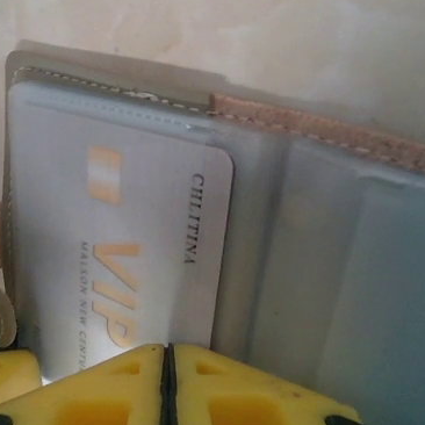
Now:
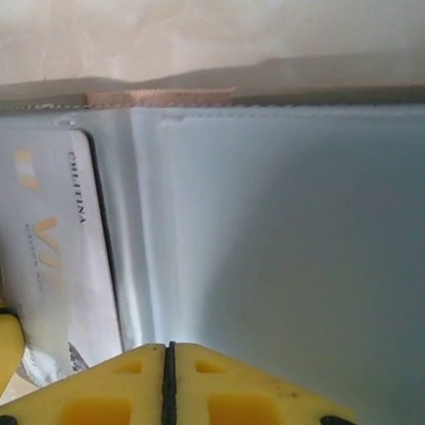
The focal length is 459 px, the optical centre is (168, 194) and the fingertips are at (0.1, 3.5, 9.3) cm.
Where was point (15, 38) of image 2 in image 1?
out of view
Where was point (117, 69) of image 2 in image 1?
[239, 45]
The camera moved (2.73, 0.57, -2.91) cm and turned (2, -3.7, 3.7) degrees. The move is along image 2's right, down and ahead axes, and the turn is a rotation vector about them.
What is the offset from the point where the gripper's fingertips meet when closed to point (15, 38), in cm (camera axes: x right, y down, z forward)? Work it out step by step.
In image 1: out of view, so can't triangulate
Estimated depth ≈ 12.8 cm
Right of the camera = (x - centre x) × depth / focal length = (15 - 168) × 12.8 / 459 = -4.3 cm
Down from the camera = (y - centre y) × depth / focal length = (38 - 194) × 12.8 / 459 = -4.4 cm
Offset = (right, down, depth) - fingertips = (-4.3, -4.4, 12.8) - (0.1, 3.5, 9.3) = (-4.4, -7.9, 3.5) cm
If I closed now, would that point be between the fingertips? no
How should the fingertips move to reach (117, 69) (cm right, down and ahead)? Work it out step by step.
In image 1: (239, 45)
Lens distortion: small
Without the rotation = (239, 45) rotated by (-2, 3.7, -3.7) degrees = (259, 56)
Disparity in x = 259 - 117 = 142 px
Pixels from centre = 259 - 168 = 91 px
Depth = (focal length × move right - pixels from centre × move ahead) / disparity = (459 × 2.73 - 91 × (-2.91)) / 142 = (1253.07 - (-264.81)) / 142 = 1517.88 / 142 = 10.7 cm
Right of the camera = (x - centre x) × depth / focal length = (117 - 168) × 10.7 / 459 = -1.2 cm
Down from the camera = (y - centre y) × depth / focal length = (69 - 194) × 10.7 / 459 = -2.9 cm
Offset = (right, down, depth) - fingertips = (-1.2, -2.9, 10.7) - (0.1, 3.5, 9.3) = (-1.3, -6.4, 1.4) cm
If I closed now, would that point be between the fingertips? no
